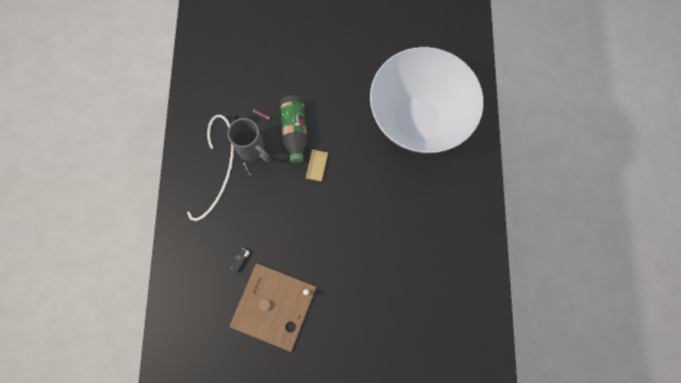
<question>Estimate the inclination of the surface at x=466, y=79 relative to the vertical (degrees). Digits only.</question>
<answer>20</answer>
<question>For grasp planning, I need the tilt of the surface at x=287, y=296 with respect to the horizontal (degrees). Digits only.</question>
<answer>0</answer>
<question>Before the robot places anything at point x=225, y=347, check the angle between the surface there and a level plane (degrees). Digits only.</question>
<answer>0</answer>
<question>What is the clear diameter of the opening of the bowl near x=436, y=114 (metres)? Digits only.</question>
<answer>0.24</answer>
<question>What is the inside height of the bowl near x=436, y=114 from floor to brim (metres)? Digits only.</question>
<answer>0.12</answer>
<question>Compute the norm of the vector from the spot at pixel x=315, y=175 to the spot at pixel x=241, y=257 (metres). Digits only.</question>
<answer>0.25</answer>
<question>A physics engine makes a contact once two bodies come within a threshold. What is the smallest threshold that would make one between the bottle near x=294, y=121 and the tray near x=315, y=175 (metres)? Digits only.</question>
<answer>0.02</answer>
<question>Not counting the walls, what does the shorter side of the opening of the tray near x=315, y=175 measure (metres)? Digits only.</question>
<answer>0.03</answer>
